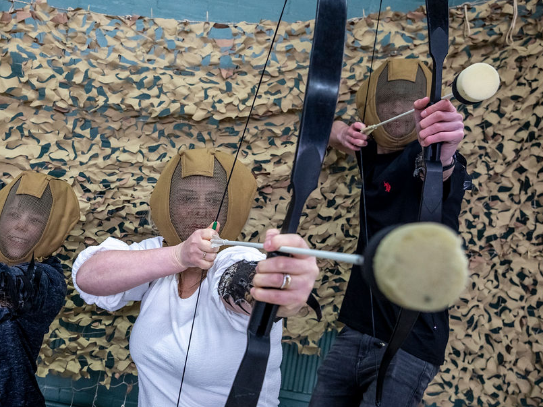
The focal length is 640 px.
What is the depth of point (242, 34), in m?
2.363
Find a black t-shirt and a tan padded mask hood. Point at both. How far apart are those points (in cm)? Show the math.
Black t-shirt: pixel (384, 213), depth ≈ 191.1 cm
Tan padded mask hood: pixel (204, 168), depth ≈ 179.2 cm
Difference in the image plane ≈ 55.0 cm
Depth difference = 191.1 - 179.2 = 11.9 cm
Straight-line distance = √(difference in the image plane² + depth difference²) = √(55.0² + 11.9²) = 56.3 cm
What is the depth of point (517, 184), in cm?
223.3
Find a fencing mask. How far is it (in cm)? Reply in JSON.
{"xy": [201, 195], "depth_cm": 179.2}
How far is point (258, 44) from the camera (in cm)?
235.4
